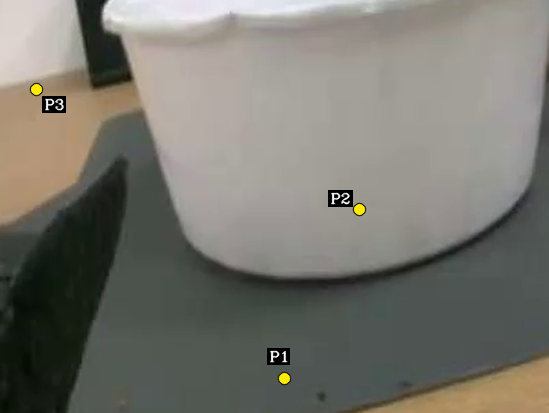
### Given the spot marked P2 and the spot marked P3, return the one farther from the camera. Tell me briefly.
Looks like the spot marked P3.

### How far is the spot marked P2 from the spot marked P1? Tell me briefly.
Close to 6.0 cm.

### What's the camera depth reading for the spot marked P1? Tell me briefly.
It's 24.5 cm away.

